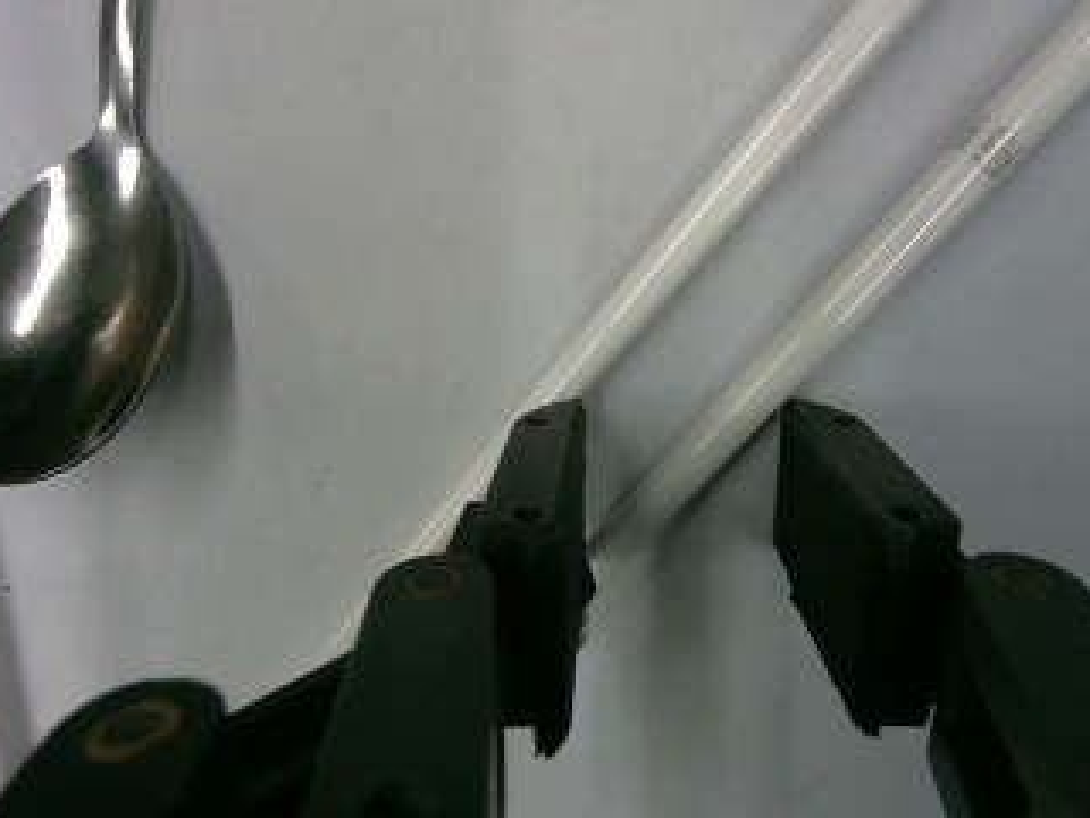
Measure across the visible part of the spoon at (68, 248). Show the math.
True size: about 2.7 cm
Opposite edges: (9, 216), (179, 308)
Apparent size = sqrt((179 - 9)^2 + (308 - 216)^2) = 193 px
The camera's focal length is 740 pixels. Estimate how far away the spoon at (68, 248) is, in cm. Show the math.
Depth = focal length * true size / apparent size = 740 * 2.7 / 193 = 10.4 cm
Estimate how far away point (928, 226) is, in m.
0.10
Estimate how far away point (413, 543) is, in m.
0.12
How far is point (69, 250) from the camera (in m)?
0.10
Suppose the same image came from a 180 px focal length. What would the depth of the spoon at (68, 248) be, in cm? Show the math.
Depth = focal length * true size / apparent size = 180 * 2.7 / 193 = 2.5 cm
